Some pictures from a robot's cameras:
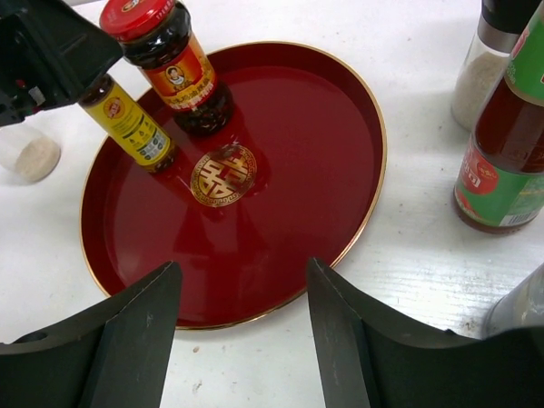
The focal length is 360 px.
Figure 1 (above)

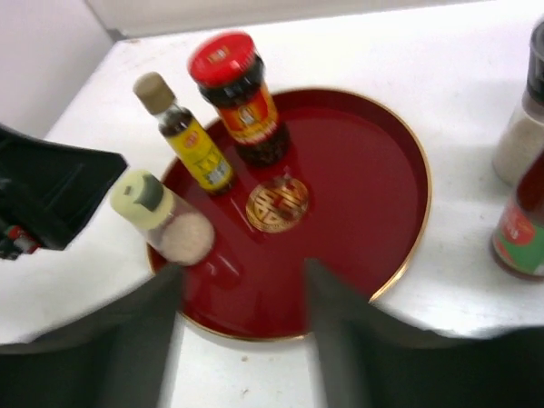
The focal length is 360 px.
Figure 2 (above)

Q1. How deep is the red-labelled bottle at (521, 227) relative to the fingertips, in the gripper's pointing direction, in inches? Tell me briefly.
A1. About 2.5 inches, forward only.

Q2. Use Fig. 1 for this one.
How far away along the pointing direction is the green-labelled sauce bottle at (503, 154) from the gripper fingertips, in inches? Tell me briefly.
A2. The green-labelled sauce bottle at (503, 154) is 2.3 inches ahead.

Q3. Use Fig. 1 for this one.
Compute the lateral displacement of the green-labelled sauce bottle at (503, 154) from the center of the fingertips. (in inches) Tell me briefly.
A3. Should be 5.2 inches right.

